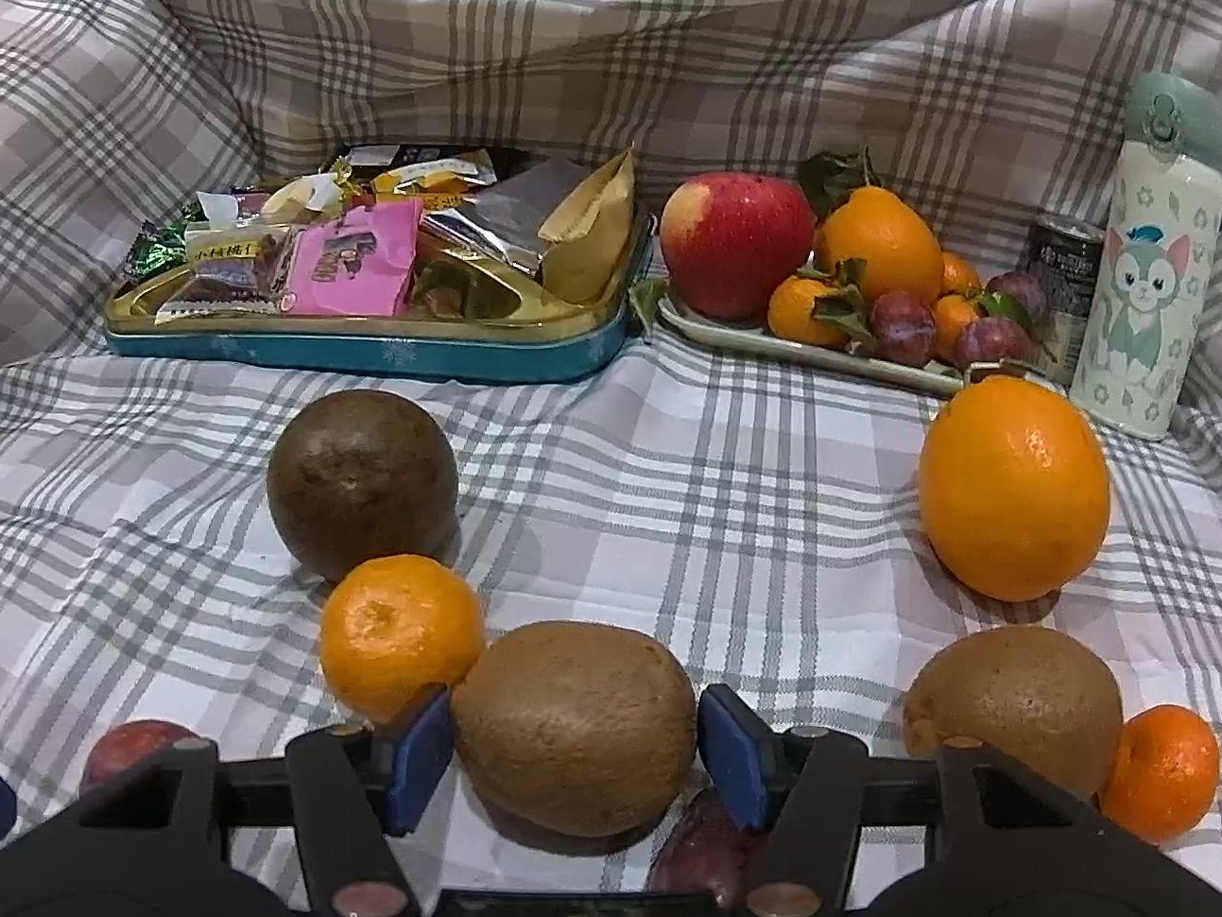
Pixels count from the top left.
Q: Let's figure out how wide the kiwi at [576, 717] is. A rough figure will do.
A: roughly 2 in
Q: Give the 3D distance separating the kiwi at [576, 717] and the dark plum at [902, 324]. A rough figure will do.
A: roughly 10 in
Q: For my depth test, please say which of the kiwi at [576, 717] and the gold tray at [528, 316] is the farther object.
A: the gold tray
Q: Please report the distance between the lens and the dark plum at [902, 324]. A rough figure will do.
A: roughly 11 in
